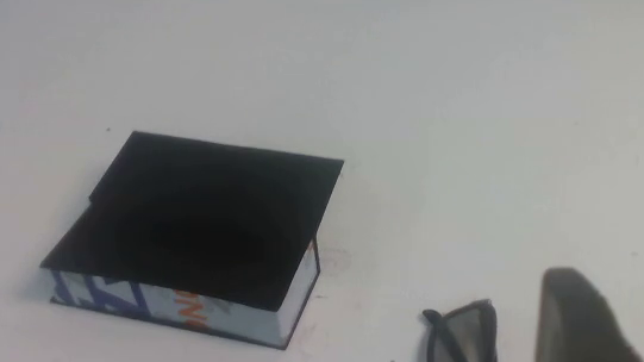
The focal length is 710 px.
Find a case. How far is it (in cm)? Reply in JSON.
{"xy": [197, 218], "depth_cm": 48.3}
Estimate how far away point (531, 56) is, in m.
0.692
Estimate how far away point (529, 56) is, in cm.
69.2
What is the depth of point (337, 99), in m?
0.650
